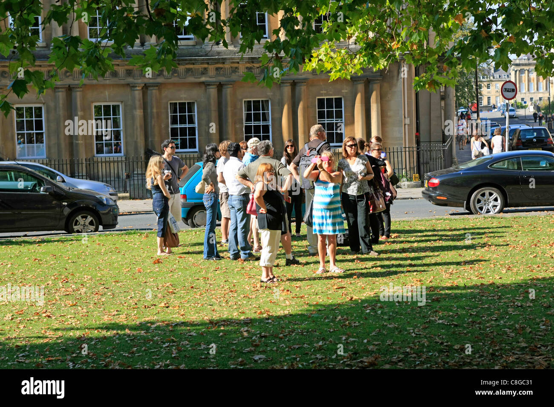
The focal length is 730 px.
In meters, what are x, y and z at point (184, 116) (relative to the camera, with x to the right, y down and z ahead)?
(-3.93, -3.73, 31.33)

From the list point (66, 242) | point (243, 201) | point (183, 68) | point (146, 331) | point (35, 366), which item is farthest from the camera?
point (183, 68)

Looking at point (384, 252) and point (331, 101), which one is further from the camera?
point (331, 101)

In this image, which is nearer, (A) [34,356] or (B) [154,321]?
(A) [34,356]

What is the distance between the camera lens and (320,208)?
1064 cm

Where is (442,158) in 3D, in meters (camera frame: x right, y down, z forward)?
(7.15, -1.94, 31.73)

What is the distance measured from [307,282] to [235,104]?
21.9 metres

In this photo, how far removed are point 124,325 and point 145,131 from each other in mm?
23408

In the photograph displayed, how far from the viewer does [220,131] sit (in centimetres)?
3153

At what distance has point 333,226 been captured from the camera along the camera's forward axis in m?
10.5

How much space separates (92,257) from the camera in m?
13.5

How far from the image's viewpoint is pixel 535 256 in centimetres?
1171

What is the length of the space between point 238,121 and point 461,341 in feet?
82.7

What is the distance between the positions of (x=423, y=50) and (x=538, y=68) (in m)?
2.70

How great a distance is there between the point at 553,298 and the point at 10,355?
6017mm

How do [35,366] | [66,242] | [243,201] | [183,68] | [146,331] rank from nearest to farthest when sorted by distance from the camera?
1. [35,366]
2. [146,331]
3. [243,201]
4. [66,242]
5. [183,68]

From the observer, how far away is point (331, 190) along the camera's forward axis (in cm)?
1061

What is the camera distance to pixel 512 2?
8.06 metres

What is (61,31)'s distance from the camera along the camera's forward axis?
30234 millimetres

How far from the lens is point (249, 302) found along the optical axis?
362 inches

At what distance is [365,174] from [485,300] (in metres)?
3.84

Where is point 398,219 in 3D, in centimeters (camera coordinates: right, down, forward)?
(293, 39, 1775)

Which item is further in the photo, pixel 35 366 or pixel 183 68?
pixel 183 68
